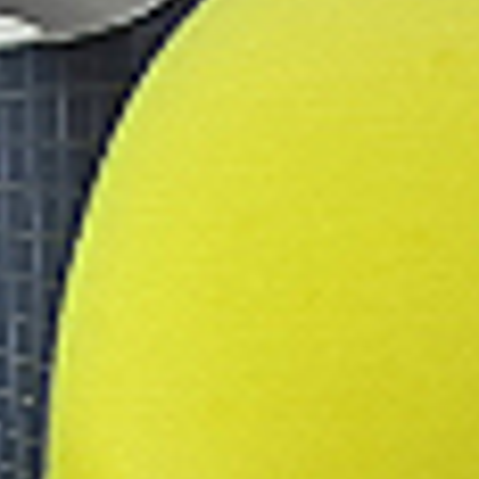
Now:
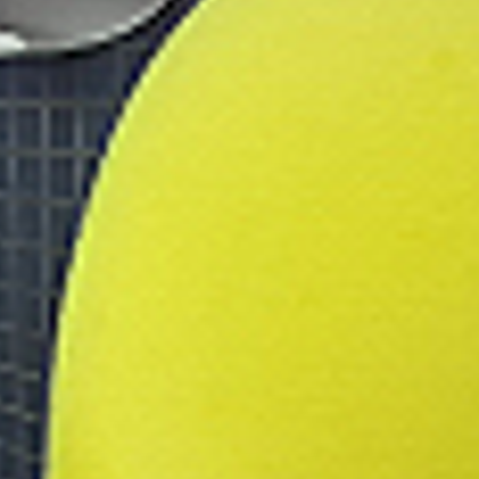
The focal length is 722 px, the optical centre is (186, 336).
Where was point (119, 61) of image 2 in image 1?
[136, 46]
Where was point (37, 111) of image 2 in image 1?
[53, 101]
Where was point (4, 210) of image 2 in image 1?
[24, 203]
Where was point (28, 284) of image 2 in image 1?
[51, 278]
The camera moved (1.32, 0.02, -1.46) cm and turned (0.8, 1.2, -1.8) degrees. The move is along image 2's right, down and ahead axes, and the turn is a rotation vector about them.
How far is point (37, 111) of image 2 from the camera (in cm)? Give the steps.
Match in image 1: (53, 101)
Lens distortion: small
With the camera's turn undone = (53, 101) rotated by (-0.8, -1.2, 1.8) degrees = (45, 107)
Disparity in x = 45 - 37 = 8 px, too small to triangulate
Estimated depth: about 78.5 cm
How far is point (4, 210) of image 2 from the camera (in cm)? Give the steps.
Match in image 1: (24, 203)
Lens distortion: small
With the camera's turn undone = (24, 203) rotated by (-0.8, -1.2, 1.8) degrees = (13, 208)
Disparity in x = 13 - 4 = 9 px, too small to triangulate
Estimated depth: about 84.8 cm
